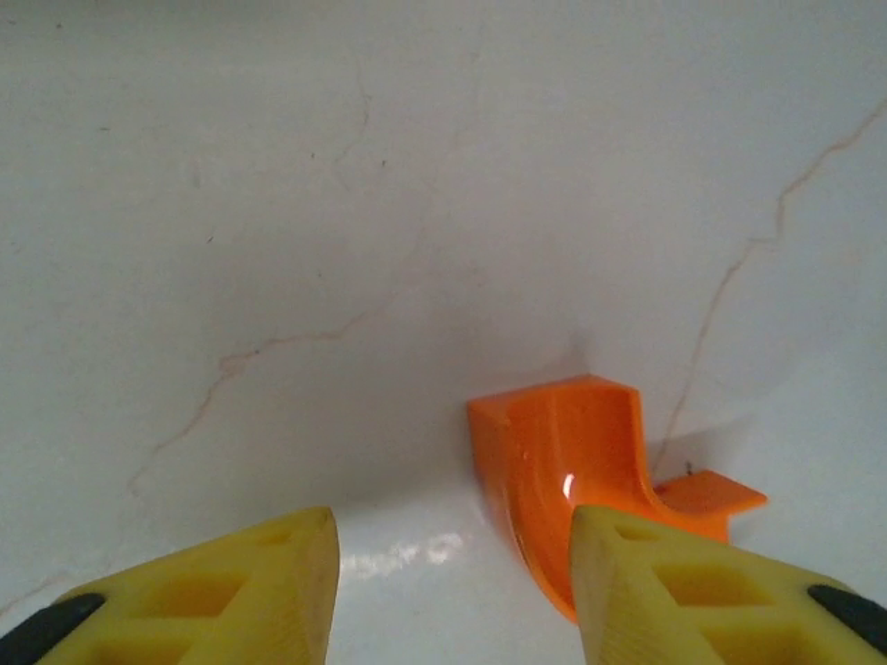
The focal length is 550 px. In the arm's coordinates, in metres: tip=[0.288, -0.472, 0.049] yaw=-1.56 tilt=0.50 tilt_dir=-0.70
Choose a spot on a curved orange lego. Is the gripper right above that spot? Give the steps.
Curved orange lego: at (559, 446)
Spot straight below the gripper: (412, 484)
Gap right in the picture: about 0.028 m
Gap up in the picture: about 0.009 m
Picture right, in the arm's axes = (cos(yaw), sin(yaw)) = (cos(-1.56), sin(-1.56)) = (0.011, -1.000)
Picture up, in the arm's axes = (-sin(yaw), cos(yaw)) = (1.000, 0.011)
Move = gap right * picture right + gap up * picture up = 0.028 * (0.011, -1.000) + 0.009 * (1.000, 0.011) = (0.009, -0.028) m
New position = tip + move = (0.288, -0.472) + (0.009, -0.028) = (0.297, -0.500) m
Distance to move = sqrt(0.009^2 + (-0.028)^2) = 0.029 m
Lined up (within 0.02 m)? 0.029 >= 0.02, so no
